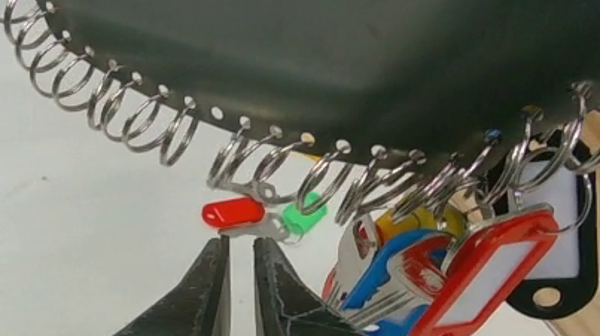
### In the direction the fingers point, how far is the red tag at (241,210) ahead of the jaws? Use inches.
~6.4 inches

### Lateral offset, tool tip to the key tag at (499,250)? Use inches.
right: 2.1 inches

